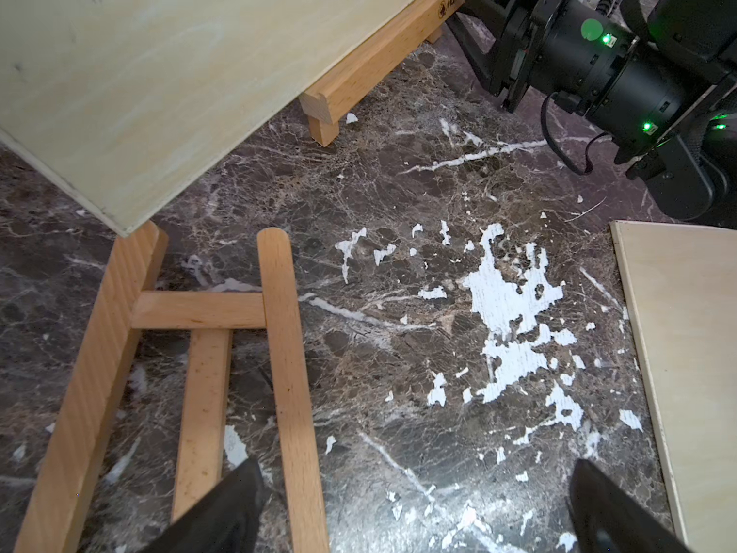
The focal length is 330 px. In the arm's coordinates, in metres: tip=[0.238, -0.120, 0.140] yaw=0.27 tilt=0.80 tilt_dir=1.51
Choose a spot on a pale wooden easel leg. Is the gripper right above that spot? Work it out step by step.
Pale wooden easel leg: pixel (52, 526)
Spot straight below the gripper: (352, 426)
Error right in the image: about -0.136 m
Error up in the image: about -0.033 m
Image right, in the arm's axes = (cos(yaw), sin(yaw)) = (cos(0.27), sin(0.27)) = (0.964, 0.267)
Image up, in the arm's axes = (-sin(yaw), cos(yaw)) = (-0.267, 0.964)
Move = error right * image right + error up * image up = -0.136 * (0.964, 0.267) + (-0.033) * (-0.267, 0.964) = (-0.122, -0.068) m
New position = tip + move = (0.238, -0.120) + (-0.122, -0.068) = (0.116, -0.188) m
Distance to move = sqrt((-0.122)^2 + (-0.068)^2) = 0.140 m
Lined up (within 0.02 m)? 0.140 >= 0.02, so no
